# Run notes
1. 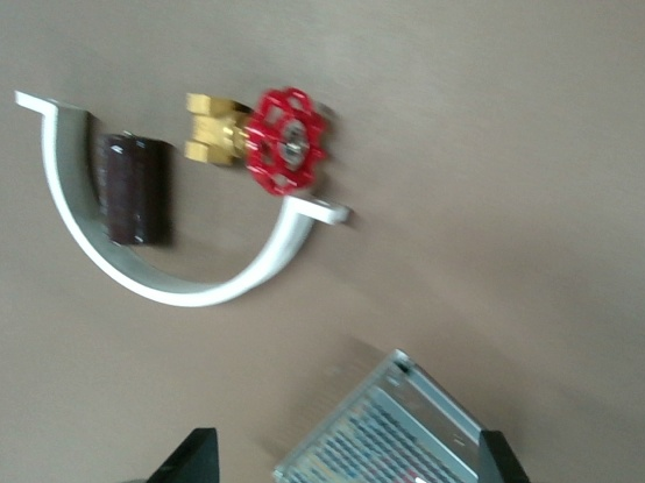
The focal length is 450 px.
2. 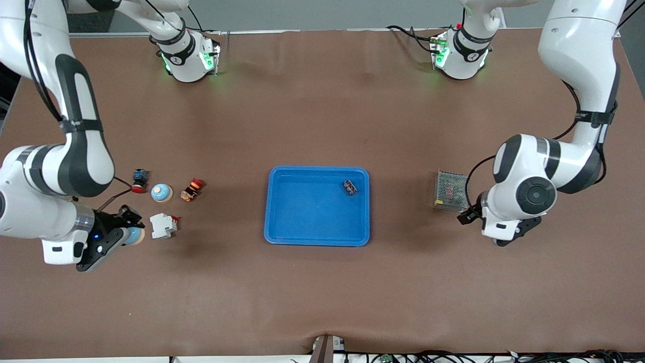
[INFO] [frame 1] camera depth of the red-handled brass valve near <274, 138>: 0.206 metres.
